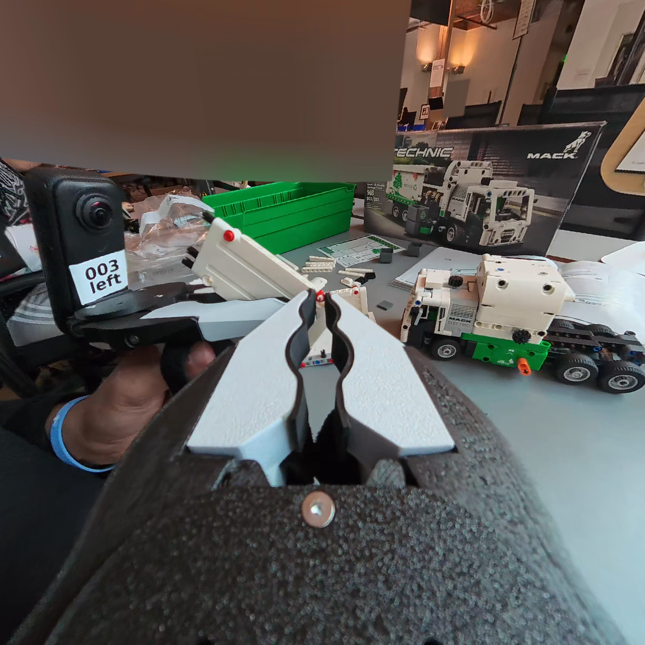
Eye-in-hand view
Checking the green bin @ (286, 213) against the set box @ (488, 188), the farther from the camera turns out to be the green bin.
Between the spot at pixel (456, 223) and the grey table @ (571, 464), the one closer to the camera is the grey table @ (571, 464).
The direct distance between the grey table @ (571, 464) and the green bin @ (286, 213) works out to 520 millimetres.
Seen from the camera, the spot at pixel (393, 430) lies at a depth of 68 millimetres.
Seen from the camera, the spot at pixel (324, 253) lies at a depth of 554 millimetres.
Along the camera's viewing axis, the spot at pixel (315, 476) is 205 millimetres out.
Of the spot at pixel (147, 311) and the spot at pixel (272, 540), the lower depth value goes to the spot at pixel (272, 540).
